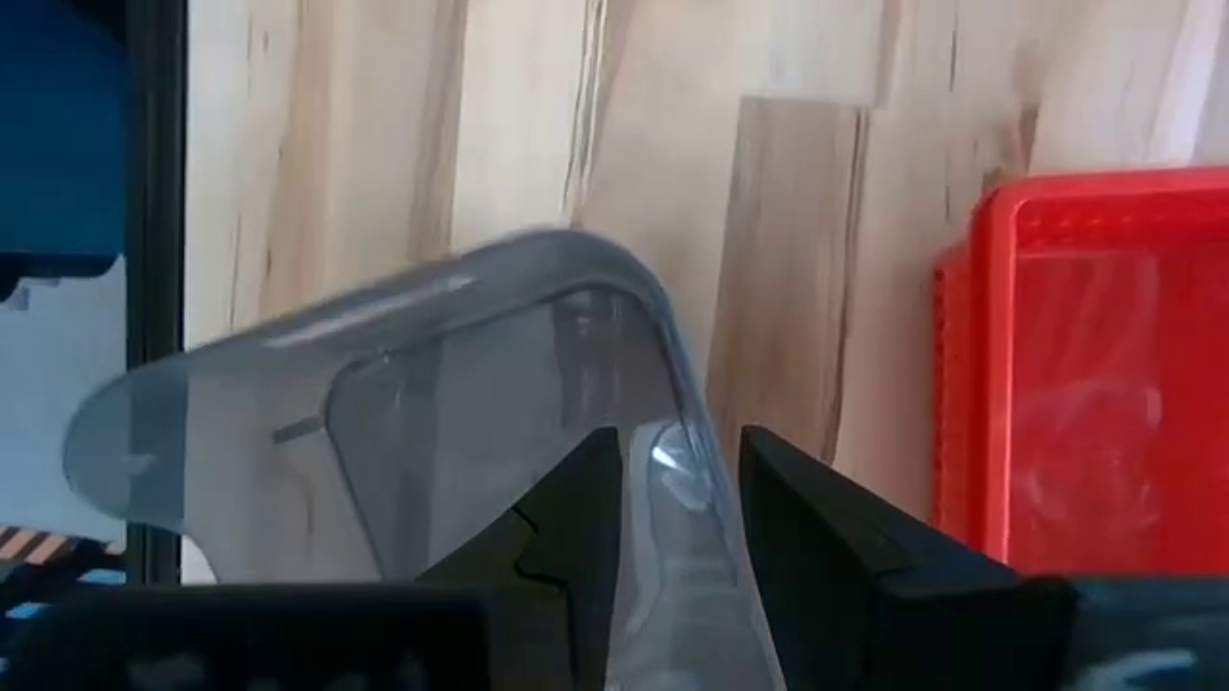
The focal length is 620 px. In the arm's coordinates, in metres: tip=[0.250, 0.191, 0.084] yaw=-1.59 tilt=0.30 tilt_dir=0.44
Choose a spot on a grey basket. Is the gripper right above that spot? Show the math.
Grey basket: pixel (671, 461)
Going straight down, the gripper lands at: (693, 380)
Offset right in the image ≈ -0.007 m
Offset up in the image ≈ -0.027 m
Image right, in the arm's axes = (cos(yaw), sin(yaw)) = (cos(-1.59), sin(-1.59)) = (-0.019, -1.000)
Image up, in the arm's axes = (-sin(yaw), cos(yaw)) = (1.000, -0.019)
Move = offset right · image right + offset up · image up = -0.007 · (-0.019, -1.000) + (-0.027) · (1.000, -0.019) = (-0.027, 0.008) m
Target = tip + move = (0.250, 0.191) + (-0.027, 0.008) = (0.223, 0.199) m
Distance to move = √((-0.027)² + 0.008²) = 0.028 m
Lined up (within 0.02 m)? 0.028 ≥ 0.02, so no
